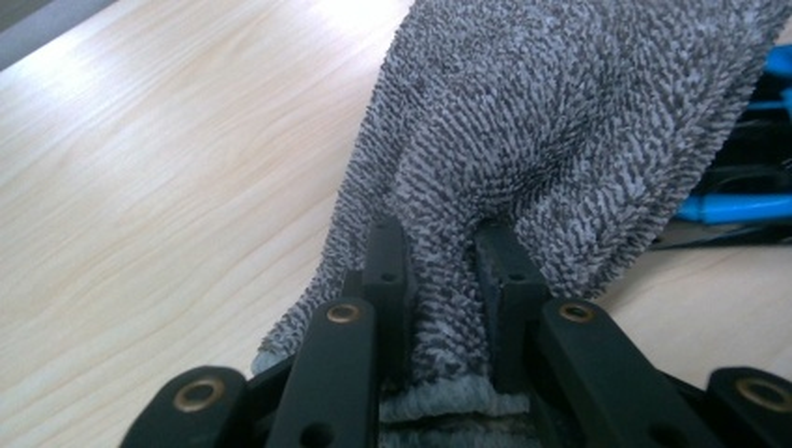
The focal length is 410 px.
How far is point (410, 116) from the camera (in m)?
0.114
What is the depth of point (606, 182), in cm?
9.6
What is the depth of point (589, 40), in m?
0.100
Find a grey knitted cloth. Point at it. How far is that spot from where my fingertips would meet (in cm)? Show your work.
Where the fingertips would meet: pixel (430, 251), depth ≈ 11.4 cm
Grey knitted cloth: pixel (557, 107), depth ≈ 9.7 cm
Ahead = object depth - fingertip depth = 9.7 - 11.4 = -1.7 cm
Right of the fingertips ≈ 2.9 cm
Down from the fingertips ≈ -3.5 cm
Straight-line distance = √(ahead² + right² + down²) = √((-1.7)² + 2.9² + (-3.5)²) = 4.9 cm
